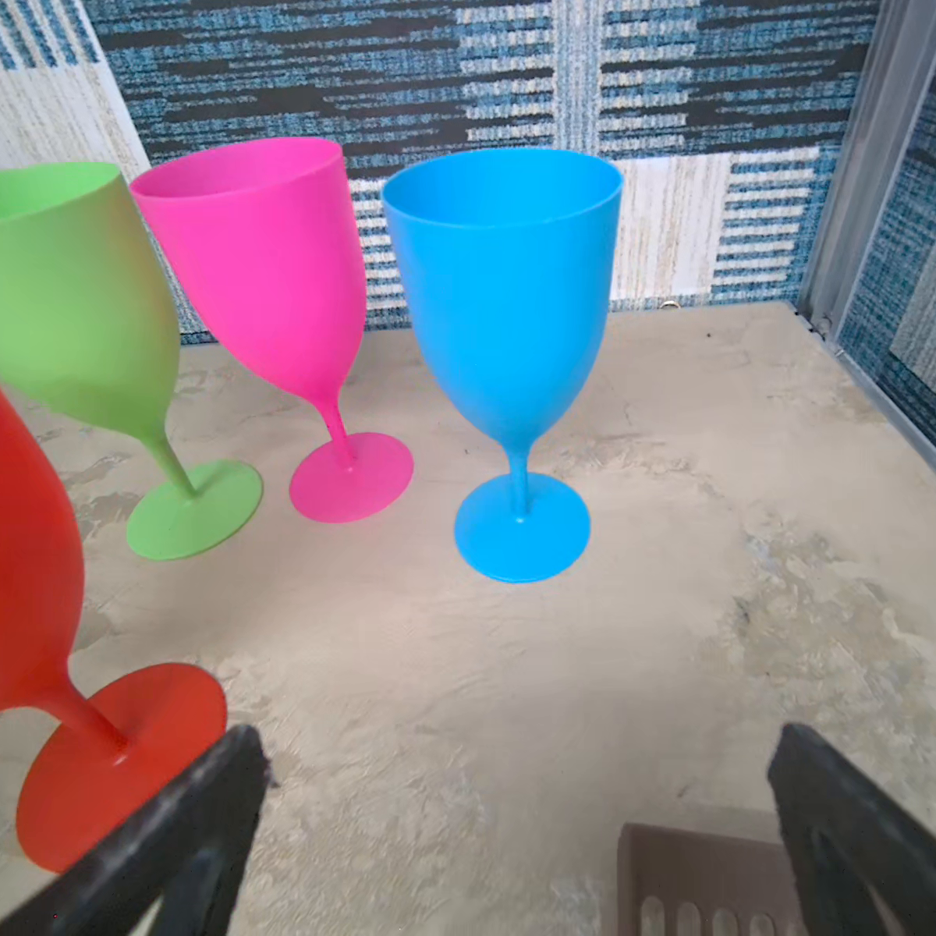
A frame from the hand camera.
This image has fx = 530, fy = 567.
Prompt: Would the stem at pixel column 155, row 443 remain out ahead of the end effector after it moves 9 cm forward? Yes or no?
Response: Yes.

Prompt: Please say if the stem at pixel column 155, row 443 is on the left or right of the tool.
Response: Left.

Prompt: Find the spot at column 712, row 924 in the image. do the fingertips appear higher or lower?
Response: Higher.

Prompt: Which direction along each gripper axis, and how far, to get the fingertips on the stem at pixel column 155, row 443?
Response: Left 18.6 cm, down 2.8 cm, forward 18.9 cm.

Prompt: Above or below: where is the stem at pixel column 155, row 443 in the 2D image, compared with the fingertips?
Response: Above.

